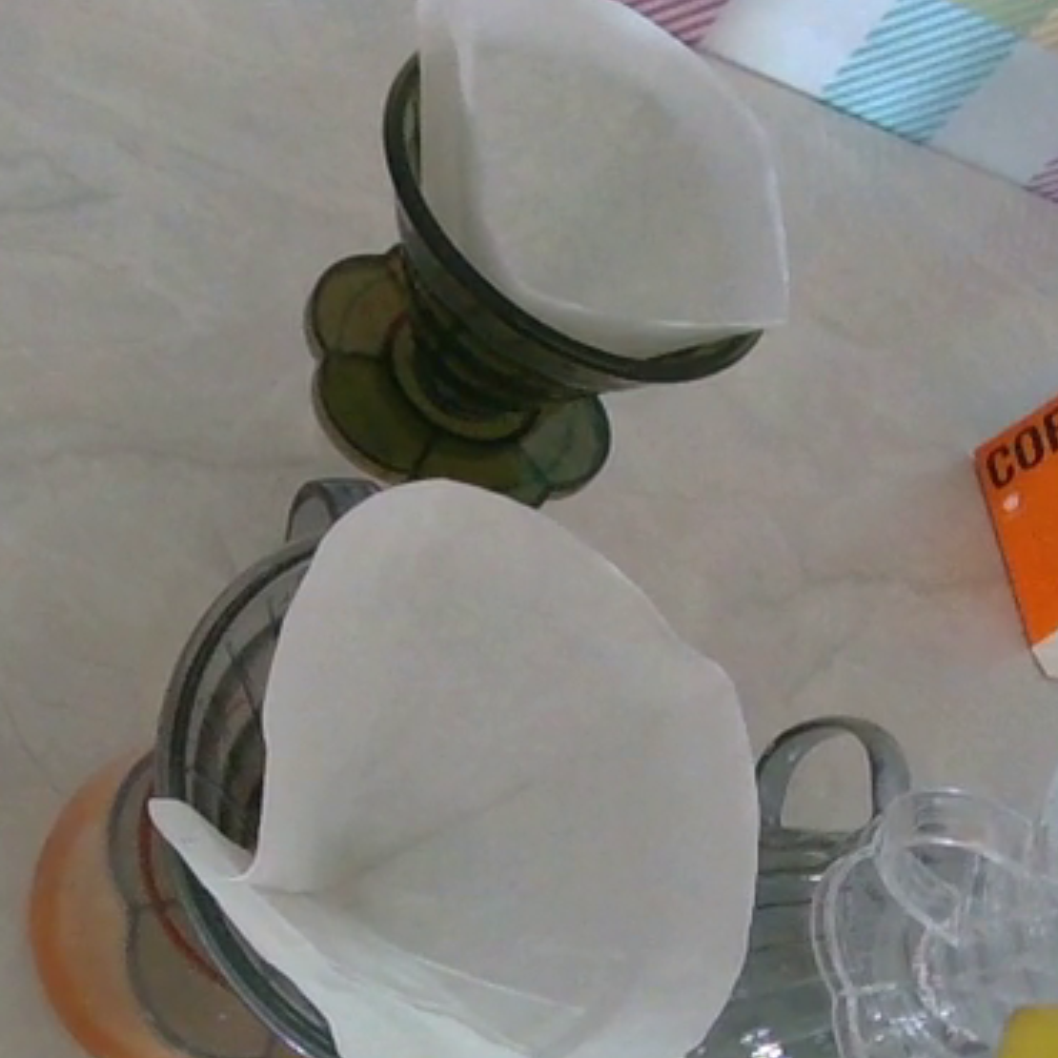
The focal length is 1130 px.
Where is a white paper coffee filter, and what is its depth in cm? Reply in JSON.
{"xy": [498, 873], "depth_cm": 22.7}
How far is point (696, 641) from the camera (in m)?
0.456
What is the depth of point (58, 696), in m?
0.343
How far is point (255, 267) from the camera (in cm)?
44.3
